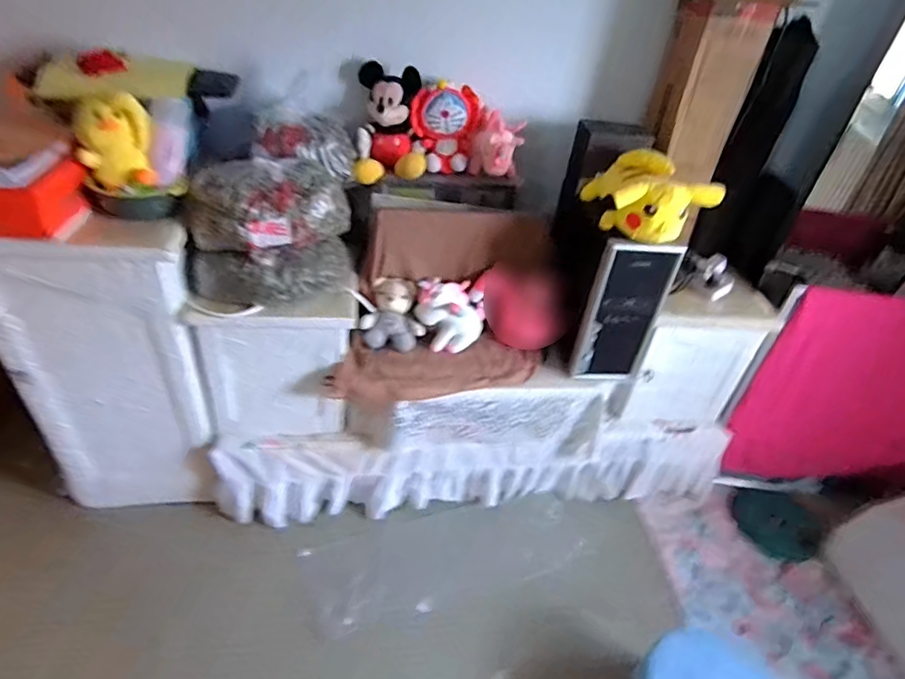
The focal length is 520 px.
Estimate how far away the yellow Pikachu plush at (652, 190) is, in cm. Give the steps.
Opposite edges: (579, 196), (726, 188)
Actual size ≈ 35.4 cm
Size in the image = sqrt((726 - 579)^2 + (196 - 188)^2) = 147 px
Distance = focal length * actual size / size in the image = 520 * 35.4 / 147 = 125.2 cm
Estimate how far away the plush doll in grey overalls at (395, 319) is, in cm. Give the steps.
Opposite edges: (398, 277), (398, 352)
Actual size ≈ 19.8 cm
Size in the image = 352 - 277 = 75 px
Distance = focal length * actual size / size in the image = 520 * 19.8 / 75 = 137.3 cm
